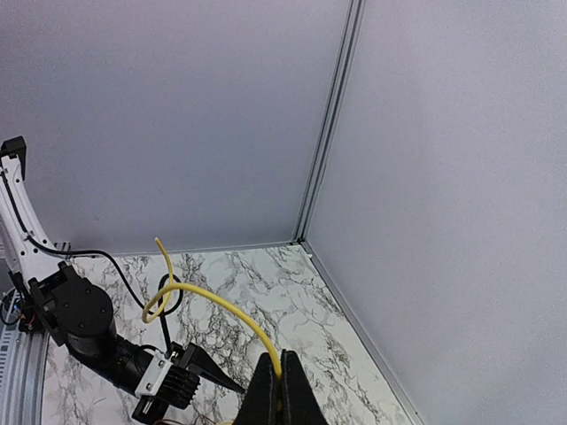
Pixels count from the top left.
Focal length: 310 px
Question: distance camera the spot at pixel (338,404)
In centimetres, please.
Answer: 51.7 cm

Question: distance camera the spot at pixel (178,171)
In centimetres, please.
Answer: 75.9 cm

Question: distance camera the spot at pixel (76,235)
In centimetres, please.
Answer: 73.9 cm

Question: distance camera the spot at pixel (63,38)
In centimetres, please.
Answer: 47.8 cm

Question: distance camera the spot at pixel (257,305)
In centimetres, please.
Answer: 71.4 cm

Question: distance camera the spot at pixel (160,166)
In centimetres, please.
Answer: 73.5 cm

